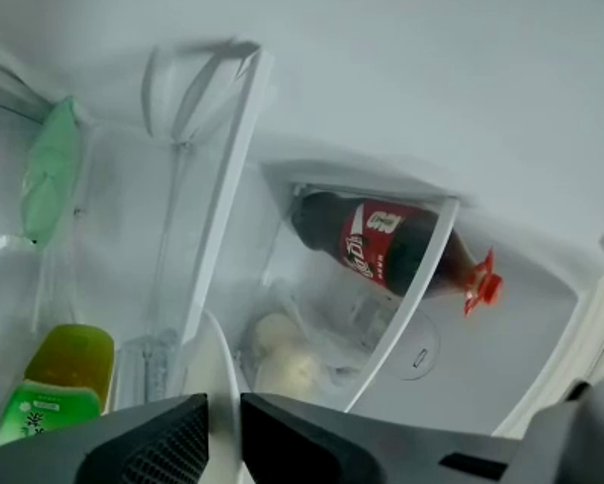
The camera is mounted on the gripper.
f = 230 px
(1) Does the gap between the lens and point x=393, y=224 exceed 0.2 metres?
Solution: Yep.
(2) Does the gap between the lens and point x=215, y=143 exceed 0.1 metres?
Solution: Yep.
(3) Does the gap between the lens and point x=73, y=388 exceed 0.06 metres?
Solution: Yep.
(4) Does the gap between the lens and point x=101, y=178 exceed 0.4 metres?
Solution: Nope.
(5) Does the gap between the lens and point x=175, y=122 exceed 0.14 metres?
Solution: Yep.
(6) Does the gap between the lens and point x=371, y=227 exceed 0.1 metres?
Solution: Yep.
(7) Can you estimate how far point x=215, y=143 is from point x=73, y=388?
Solution: About 0.349 metres.
(8) Quick one: depth of point x=227, y=452?
Solution: About 0.076 metres.
